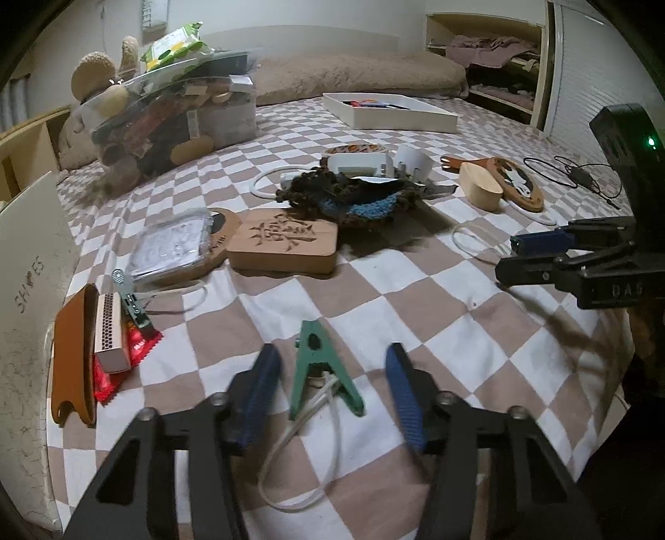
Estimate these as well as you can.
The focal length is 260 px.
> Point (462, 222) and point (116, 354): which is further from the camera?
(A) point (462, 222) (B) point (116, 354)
(A) point (462, 222)
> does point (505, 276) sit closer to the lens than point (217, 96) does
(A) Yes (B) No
(A) Yes
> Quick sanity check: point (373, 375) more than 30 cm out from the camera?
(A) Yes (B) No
(B) No
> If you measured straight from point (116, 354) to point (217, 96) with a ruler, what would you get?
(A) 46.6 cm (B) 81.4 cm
(A) 46.6 cm
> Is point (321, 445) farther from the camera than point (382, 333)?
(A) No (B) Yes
(A) No
